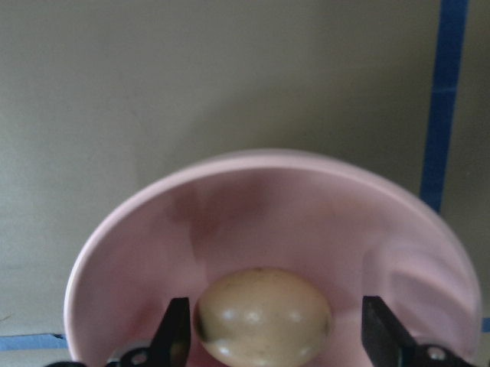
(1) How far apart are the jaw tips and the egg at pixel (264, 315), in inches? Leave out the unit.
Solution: 0.9
